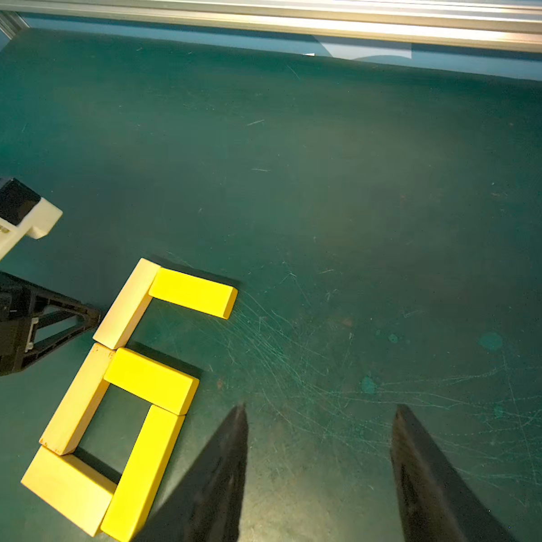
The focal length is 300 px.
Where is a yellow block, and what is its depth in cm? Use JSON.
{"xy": [128, 511], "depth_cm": 25.9}
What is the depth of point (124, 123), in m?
0.457
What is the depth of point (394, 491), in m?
0.244
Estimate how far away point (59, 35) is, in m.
0.588
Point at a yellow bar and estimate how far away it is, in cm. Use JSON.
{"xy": [206, 296], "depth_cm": 31.8}
